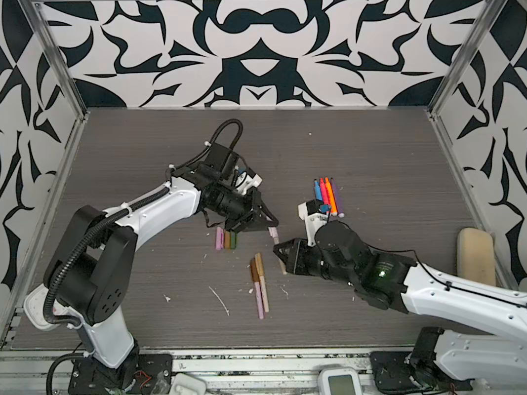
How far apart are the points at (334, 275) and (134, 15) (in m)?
0.821
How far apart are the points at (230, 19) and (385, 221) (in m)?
0.684
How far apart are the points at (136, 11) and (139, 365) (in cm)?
84.9
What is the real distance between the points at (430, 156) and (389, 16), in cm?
43.3
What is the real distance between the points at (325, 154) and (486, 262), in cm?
47.4
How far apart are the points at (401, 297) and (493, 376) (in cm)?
18.3
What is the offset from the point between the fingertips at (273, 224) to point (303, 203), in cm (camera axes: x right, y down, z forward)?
5.3, -5.9, -7.6
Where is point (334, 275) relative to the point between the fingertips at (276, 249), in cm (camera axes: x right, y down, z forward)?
8.9, 0.7, -14.3
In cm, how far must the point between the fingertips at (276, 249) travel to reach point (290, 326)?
17.3
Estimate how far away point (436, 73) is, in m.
1.165
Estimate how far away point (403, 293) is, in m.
0.555
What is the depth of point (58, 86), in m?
1.152
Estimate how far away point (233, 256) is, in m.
0.916
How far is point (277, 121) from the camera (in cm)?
127.5
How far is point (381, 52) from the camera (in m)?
1.126
